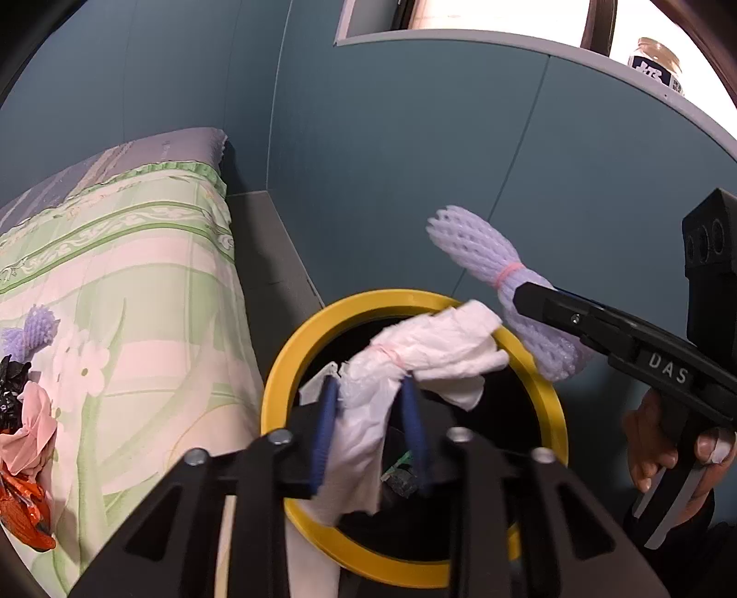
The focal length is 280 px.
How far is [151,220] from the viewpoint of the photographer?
32.9 cm

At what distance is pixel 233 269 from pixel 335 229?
1.410 ft

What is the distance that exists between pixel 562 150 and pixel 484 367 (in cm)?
27.4

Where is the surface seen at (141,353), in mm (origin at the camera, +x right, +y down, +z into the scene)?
(-210, 37, 197)

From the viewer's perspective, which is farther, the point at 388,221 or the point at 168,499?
the point at 388,221

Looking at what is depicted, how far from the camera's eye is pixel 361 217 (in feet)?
2.123

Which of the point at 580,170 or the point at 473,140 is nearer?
the point at 580,170

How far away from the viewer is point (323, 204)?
831 millimetres

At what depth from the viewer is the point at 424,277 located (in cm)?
49.7

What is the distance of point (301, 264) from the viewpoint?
114.1cm

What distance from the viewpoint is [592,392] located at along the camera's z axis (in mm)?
253

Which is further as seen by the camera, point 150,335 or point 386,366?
point 150,335

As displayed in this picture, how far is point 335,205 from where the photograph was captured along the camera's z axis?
2.500 feet

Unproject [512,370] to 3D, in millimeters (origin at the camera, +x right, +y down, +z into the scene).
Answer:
(155, 62, 272)

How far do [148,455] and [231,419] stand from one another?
3.27 inches

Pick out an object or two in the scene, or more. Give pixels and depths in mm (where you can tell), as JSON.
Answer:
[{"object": "teal wall", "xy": [415, 161], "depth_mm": 438}, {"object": "yellow-rimmed bin", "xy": [286, 368], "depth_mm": 204}, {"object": "dark step", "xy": [272, 258], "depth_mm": 1137}, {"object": "purple foam net", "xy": [32, 327]}, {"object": "jar", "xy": [654, 65]}]

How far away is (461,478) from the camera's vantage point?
0.063 metres

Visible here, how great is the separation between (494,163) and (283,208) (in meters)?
1.170
